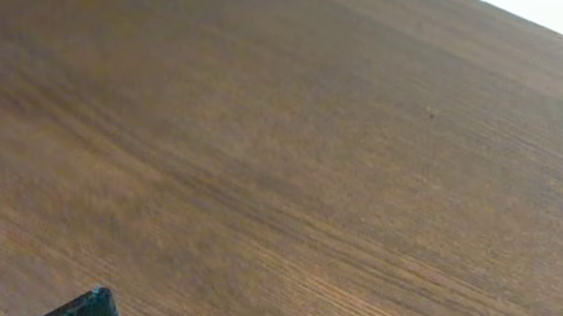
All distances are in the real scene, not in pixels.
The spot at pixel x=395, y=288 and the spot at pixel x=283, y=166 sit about ten centimetres from each other.
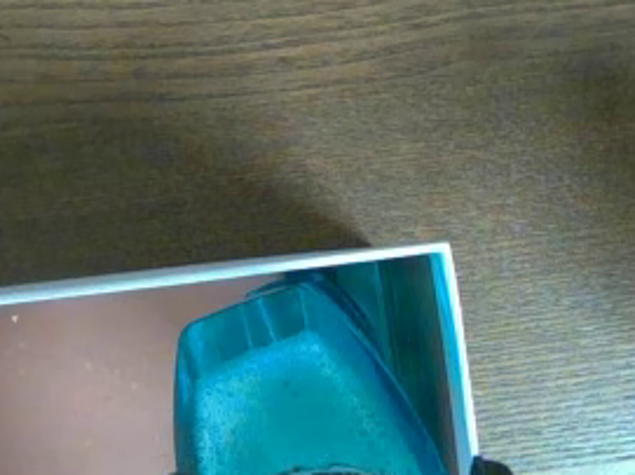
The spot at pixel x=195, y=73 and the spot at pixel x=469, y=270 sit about eleven centimetres from each other.
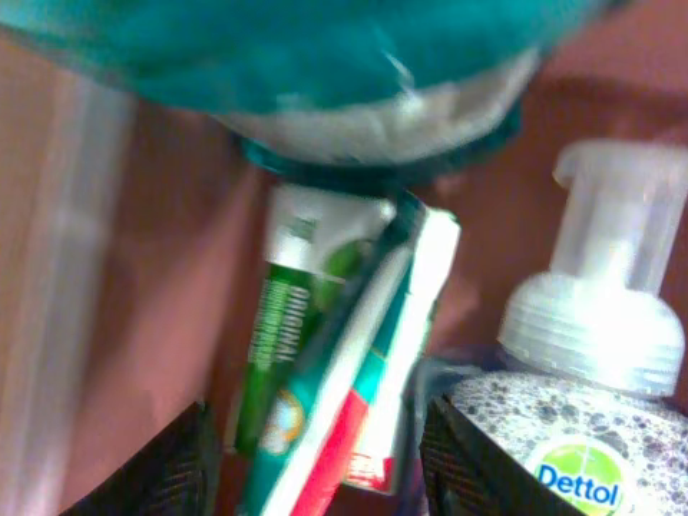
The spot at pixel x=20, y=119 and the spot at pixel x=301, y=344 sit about fifteen centimetres from each other.
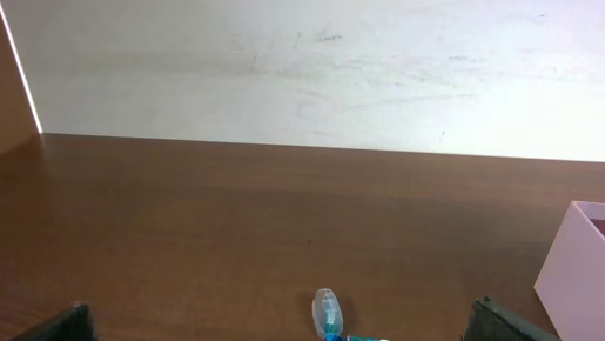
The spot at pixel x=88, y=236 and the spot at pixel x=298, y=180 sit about twenty-seven centimetres from each other.
